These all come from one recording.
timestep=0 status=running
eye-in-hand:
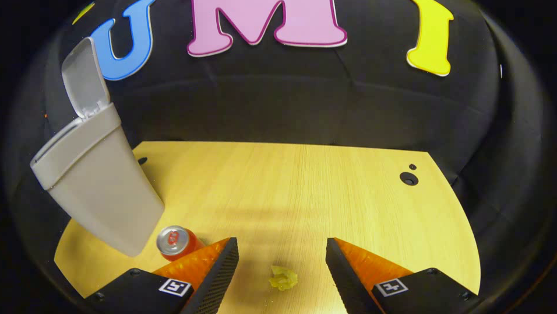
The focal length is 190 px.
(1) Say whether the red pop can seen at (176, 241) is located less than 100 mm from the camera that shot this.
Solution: No
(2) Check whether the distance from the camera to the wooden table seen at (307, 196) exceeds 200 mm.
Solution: Yes
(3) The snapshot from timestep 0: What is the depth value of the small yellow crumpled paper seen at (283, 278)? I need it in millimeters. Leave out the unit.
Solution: 220
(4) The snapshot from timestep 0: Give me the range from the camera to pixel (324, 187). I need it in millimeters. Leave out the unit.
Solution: 384
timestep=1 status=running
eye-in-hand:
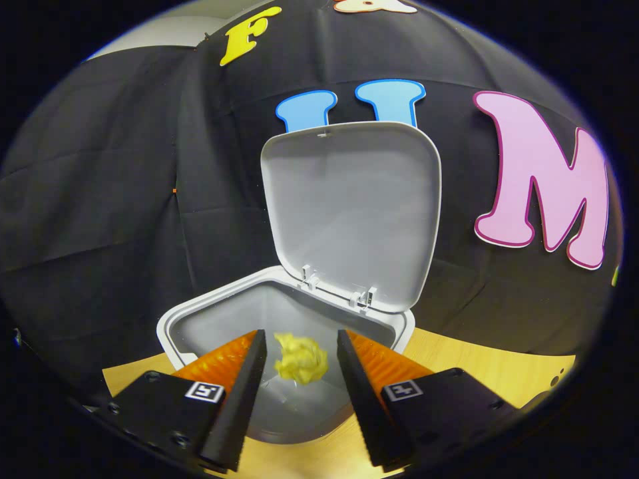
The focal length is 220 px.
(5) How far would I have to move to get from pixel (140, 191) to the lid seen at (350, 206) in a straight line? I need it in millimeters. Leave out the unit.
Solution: 607
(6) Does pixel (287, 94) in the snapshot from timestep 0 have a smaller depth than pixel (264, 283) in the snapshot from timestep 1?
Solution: No
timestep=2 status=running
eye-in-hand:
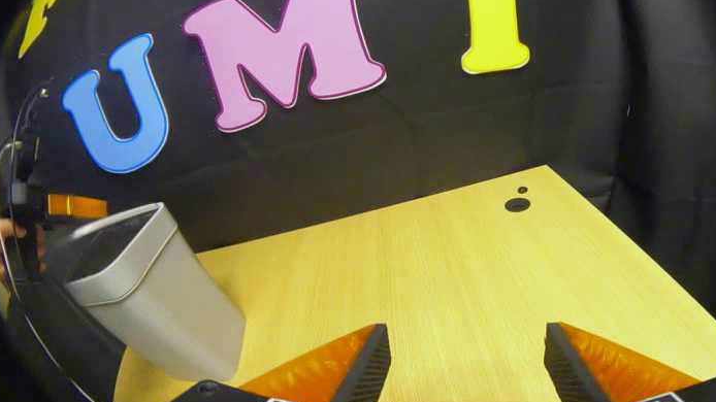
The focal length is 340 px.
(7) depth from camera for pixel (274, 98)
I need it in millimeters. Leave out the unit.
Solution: 590
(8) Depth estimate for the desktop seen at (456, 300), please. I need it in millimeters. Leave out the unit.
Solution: 449
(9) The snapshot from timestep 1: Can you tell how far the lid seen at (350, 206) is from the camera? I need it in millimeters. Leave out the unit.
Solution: 186
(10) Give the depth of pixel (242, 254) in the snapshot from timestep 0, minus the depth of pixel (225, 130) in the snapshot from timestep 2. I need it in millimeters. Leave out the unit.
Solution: -368
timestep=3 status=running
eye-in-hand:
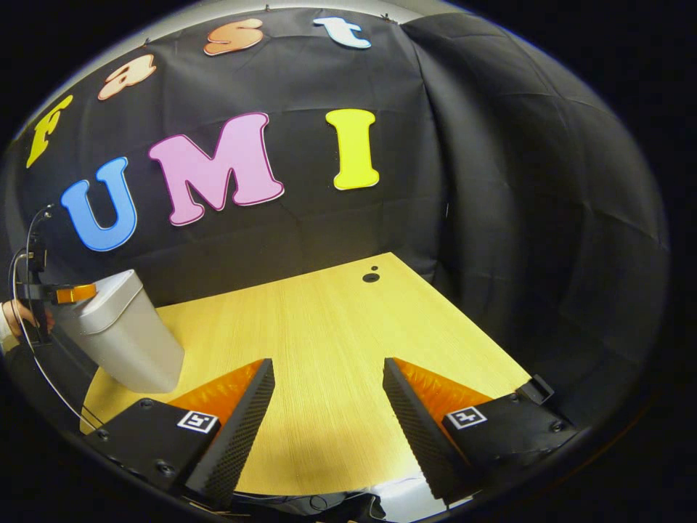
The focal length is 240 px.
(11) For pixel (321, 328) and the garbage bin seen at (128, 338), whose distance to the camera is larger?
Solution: pixel (321, 328)
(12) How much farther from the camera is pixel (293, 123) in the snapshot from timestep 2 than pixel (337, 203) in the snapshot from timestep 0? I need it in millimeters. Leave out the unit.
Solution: 285
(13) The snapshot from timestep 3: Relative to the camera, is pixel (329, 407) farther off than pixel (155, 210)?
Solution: No
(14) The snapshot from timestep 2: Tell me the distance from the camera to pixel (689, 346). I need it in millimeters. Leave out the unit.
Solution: 198
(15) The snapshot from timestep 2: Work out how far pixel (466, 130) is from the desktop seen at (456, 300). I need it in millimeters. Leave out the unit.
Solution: 392
